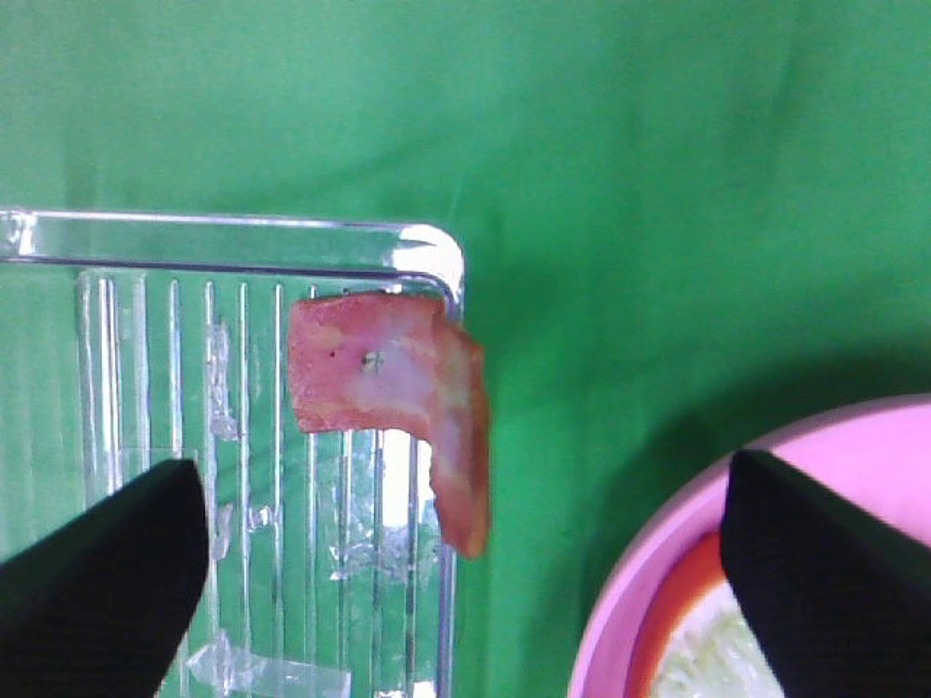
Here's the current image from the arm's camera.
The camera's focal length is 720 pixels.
How big is the gap between the gripper tips and the round pink plate near [867, 450], in cm? Leave out the unit. Answer: 13.6
